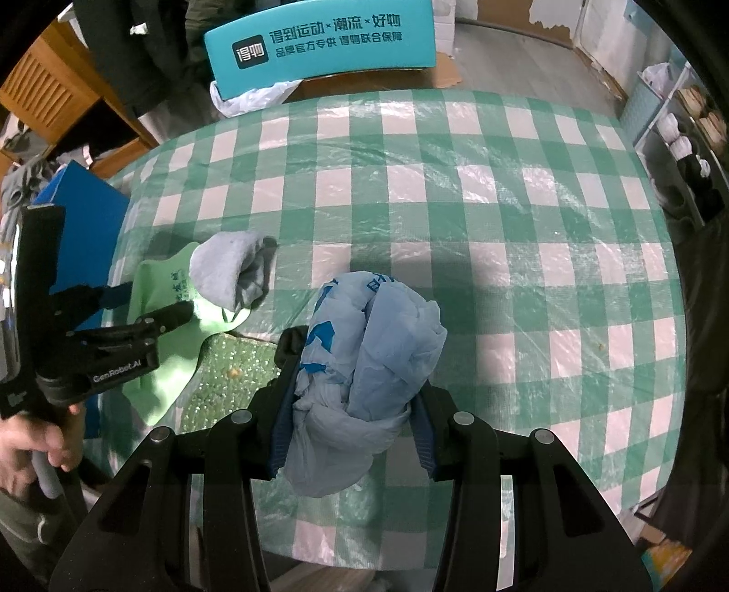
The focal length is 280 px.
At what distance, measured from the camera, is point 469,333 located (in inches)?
7.08

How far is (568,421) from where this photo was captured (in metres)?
0.14

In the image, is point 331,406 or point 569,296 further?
point 569,296

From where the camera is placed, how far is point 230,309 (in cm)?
17.9

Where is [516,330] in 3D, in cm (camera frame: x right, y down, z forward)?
(11.6, 2.5, 17.3)

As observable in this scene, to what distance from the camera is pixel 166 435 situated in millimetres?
62

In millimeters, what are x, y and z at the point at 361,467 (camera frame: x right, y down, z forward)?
(3, 67, 94)

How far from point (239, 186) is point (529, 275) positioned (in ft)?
0.85

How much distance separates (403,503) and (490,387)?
9.7 centimetres

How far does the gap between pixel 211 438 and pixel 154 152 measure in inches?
14.31

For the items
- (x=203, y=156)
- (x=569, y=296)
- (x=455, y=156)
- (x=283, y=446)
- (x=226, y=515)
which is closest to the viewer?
(x=226, y=515)

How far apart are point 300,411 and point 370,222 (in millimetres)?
156

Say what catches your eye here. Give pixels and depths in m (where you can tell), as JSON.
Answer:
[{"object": "counter", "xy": [455, 191], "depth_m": 0.202}, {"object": "wooden cabinet", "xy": [46, 95]}]

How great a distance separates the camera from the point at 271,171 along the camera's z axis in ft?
0.76

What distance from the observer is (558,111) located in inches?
7.16

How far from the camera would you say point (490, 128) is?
0.650ft

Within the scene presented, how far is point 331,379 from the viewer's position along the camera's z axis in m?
0.09

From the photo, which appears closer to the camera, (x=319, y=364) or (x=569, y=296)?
(x=319, y=364)
